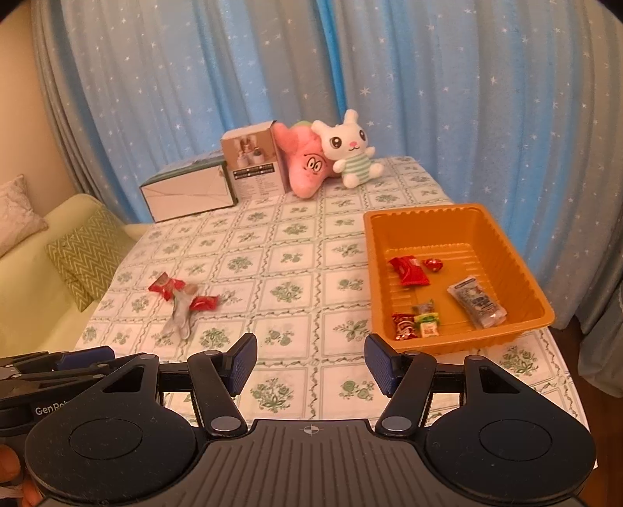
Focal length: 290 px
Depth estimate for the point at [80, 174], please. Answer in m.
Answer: approximately 1.233m
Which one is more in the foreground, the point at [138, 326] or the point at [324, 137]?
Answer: the point at [138, 326]
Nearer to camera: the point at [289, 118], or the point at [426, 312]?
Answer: the point at [426, 312]
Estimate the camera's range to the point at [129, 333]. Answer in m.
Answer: approximately 0.440m
